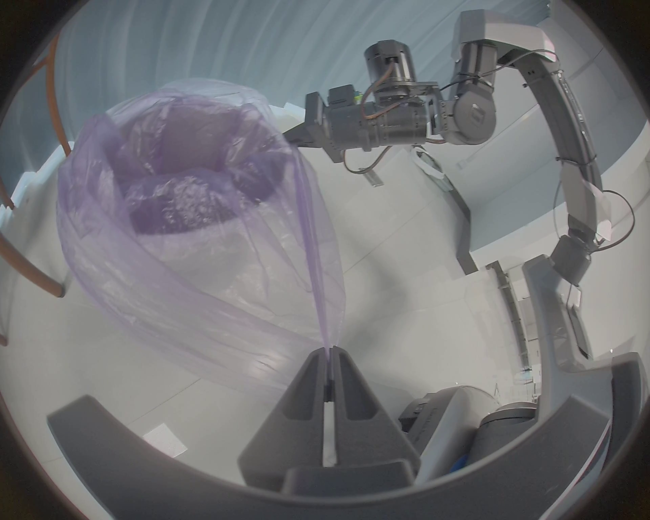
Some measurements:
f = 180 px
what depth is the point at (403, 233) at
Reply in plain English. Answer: The camera is 711 mm from the point at (403, 233).
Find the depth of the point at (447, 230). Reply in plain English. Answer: Roughly 1026 mm.
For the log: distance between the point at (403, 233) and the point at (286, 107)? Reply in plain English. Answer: Looks like 843 mm.
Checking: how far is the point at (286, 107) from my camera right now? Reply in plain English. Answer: The depth is 699 mm.
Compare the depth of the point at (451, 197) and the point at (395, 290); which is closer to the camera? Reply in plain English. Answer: The point at (395, 290) is closer.
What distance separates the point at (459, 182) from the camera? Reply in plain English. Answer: 1450 mm from the camera.
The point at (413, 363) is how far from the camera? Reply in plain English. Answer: About 461 mm.
